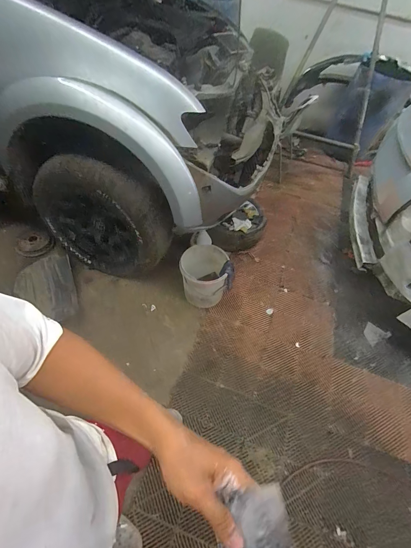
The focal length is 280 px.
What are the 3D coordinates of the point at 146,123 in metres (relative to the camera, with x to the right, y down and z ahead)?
(-0.235, -0.600, 1.093)

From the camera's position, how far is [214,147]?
4.632 feet

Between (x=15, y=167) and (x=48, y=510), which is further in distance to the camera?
(x=15, y=167)

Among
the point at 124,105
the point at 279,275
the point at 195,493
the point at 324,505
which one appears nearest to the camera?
the point at 195,493

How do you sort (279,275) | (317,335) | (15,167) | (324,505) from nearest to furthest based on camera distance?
(324,505)
(15,167)
(317,335)
(279,275)

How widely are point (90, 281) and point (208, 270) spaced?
2.500ft

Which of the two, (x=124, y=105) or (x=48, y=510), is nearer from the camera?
(x=48, y=510)

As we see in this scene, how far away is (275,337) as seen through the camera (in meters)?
1.70

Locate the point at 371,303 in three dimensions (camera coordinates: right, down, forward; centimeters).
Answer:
(110.1, 19.7, 183.0)

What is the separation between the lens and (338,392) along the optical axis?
5.000 feet

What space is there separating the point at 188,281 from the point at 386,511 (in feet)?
4.58

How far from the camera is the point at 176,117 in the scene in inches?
46.81

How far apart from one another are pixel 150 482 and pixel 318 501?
74.7cm

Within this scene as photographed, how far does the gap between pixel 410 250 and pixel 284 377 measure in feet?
2.96

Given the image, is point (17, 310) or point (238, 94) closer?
point (17, 310)

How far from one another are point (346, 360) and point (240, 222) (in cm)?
111.5

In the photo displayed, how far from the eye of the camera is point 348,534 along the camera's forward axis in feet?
3.83

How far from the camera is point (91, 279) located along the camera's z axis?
5.772 ft

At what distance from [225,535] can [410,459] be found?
1553 mm

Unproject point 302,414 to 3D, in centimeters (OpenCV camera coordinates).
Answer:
(50.5, 73.2, 143.2)

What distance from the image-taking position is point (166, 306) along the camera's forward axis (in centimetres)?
172.1

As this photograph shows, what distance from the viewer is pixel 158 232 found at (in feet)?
4.89

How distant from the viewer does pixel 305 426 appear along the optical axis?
1.40 metres
